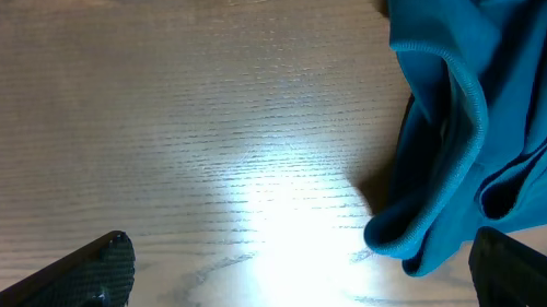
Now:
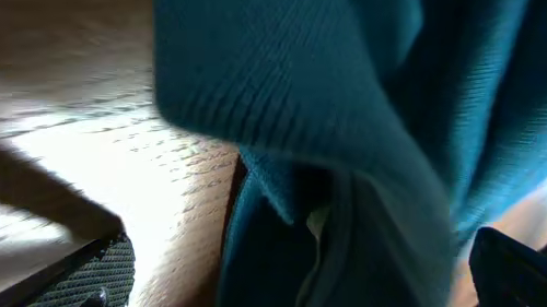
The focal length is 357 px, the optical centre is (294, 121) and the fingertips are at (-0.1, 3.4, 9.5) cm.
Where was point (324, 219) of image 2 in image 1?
[445, 125]
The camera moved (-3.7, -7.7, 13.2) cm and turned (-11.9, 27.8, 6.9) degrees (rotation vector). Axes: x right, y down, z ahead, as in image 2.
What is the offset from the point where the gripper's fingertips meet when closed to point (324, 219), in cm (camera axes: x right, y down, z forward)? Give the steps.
In image 1: (445, 125)
Lens distortion: small
Corrected for the turn = (445, 125) rotated by (11.9, -27.8, -6.9) degrees = (260, 44)
Shift in y = 44 - 219 = -175 px
Pixels from centre = 44 - 121 = -77 px
Depth = (focal length × move down - pixels from centre × move ahead) / shift = (357 × (-7.7) - (-77) × 13.2) / (-175) = (-2748.9 - (-1016.4)) / (-175) = -1732.5 / (-175) = 9.9 cm
Right of the camera = (x - centre x) × depth / focal length = (324 - 294) × 9.9 / 357 = 0.8 cm
Down from the camera = (y - centre y) × depth / focal length = (219 - 121) × 9.9 / 357 = 2.7 cm
From the fingertips = (right, down, depth) - fingertips = (0.8, 2.7, 9.9) - (-0.1, 3.4, 9.5) = (0.9, -0.7, 0.4) cm
If I closed now, would that point be between the fingertips? maybe
